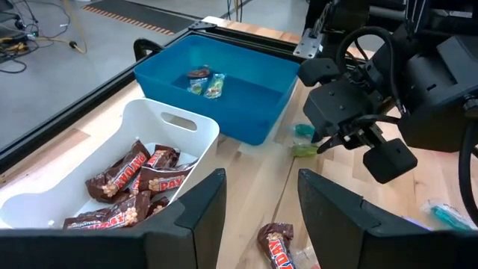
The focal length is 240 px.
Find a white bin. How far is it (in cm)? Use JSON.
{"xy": [37, 208], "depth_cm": 24.1}
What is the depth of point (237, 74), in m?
0.53
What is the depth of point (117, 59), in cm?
223.9
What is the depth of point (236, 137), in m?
0.39
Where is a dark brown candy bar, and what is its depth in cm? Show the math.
Pixel: (165, 157)
Opposite edges: (152, 155), (177, 161)
Span in the image = √((177 − 152)² + (161 − 155)²) = 26 px
Physical span ≈ 3.4 cm
Distance from the camera = focal length × physical span / span in the image = 240 × 3.4 / 26 = 31.4 cm
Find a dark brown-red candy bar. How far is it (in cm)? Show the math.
Pixel: (276, 232)
Opposite edges: (260, 247), (289, 245)
Span in the image = √((289 − 260)² + (247 − 245)²) = 29 px
Physical span ≈ 3.1 cm
Distance from the camera = focal length × physical span / span in the image = 240 × 3.1 / 29 = 25.7 cm
